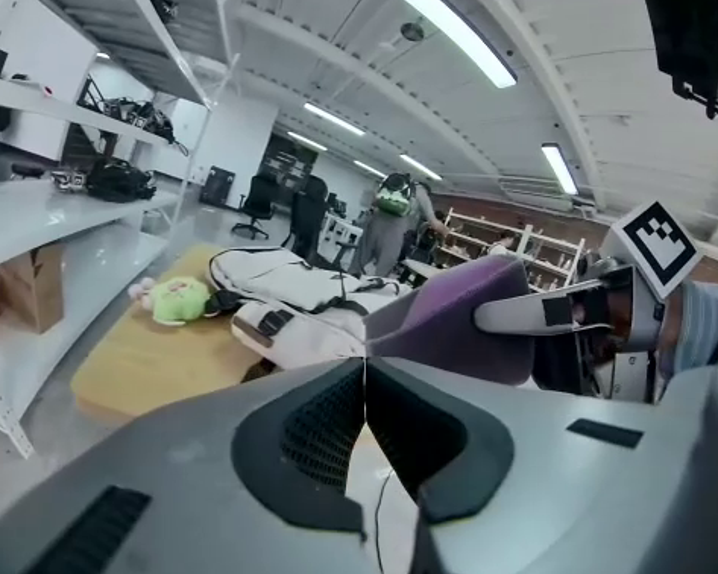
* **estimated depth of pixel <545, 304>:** 14.9 centimetres
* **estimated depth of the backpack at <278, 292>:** 41.0 centimetres
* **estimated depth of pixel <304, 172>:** 473.0 centimetres
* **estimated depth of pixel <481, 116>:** 233.1 centimetres
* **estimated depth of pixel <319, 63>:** 228.3 centimetres
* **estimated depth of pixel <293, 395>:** 7.7 centimetres
